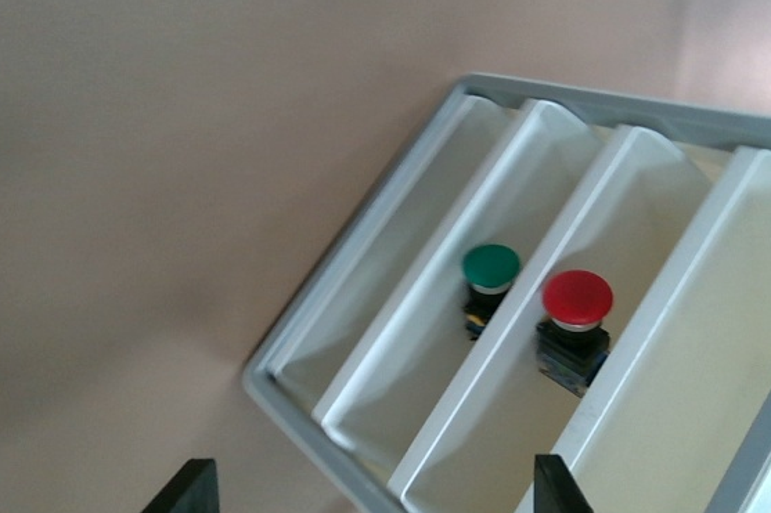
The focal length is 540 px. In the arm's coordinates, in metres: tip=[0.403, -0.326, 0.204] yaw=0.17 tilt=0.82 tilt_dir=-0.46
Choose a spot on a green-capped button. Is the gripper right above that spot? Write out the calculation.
Green-capped button: pixel (493, 263)
Where the gripper would land: (146, 234)
Offset right in the image ~ 0.183 m
Offset up in the image ~ -0.048 m
Image right, in the arm's axes = (cos(yaw), sin(yaw)) = (cos(0.17), sin(0.17)) = (0.986, 0.169)
Image up, in the arm's axes = (-sin(yaw), cos(yaw)) = (-0.169, 0.986)
Move = offset right * image right + offset up * image up = 0.183 * (0.986, 0.169) + (-0.048) * (-0.169, 0.986) = (0.189, -0.016) m
New position = tip + move = (0.403, -0.326) + (0.189, -0.016) = (0.592, -0.342) m
Distance to move = sqrt(0.189**2 + (-0.016)**2) = 0.190 m
Lined up (within 0.02 m)? 0.190 >= 0.02, so no
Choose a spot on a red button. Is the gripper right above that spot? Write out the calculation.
Red button: pixel (579, 297)
Where the gripper would land: (146, 234)
Offset right in the image ~ 0.168 m
Offset up in the image ~ -0.032 m
Image right, in the arm's axes = (cos(yaw), sin(yaw)) = (cos(0.17), sin(0.17)) = (0.986, 0.169)
Image up, in the arm's axes = (-sin(yaw), cos(yaw)) = (-0.169, 0.986)
Move = offset right * image right + offset up * image up = 0.168 * (0.986, 0.169) + (-0.032) * (-0.169, 0.986) = (0.171, -0.003) m
New position = tip + move = (0.403, -0.326) + (0.171, -0.003) = (0.574, -0.329) m
Distance to move = sqrt(0.171**2 + (-0.003)**2) = 0.171 m
Lined up (within 0.02 m)? 0.171 >= 0.02, so no
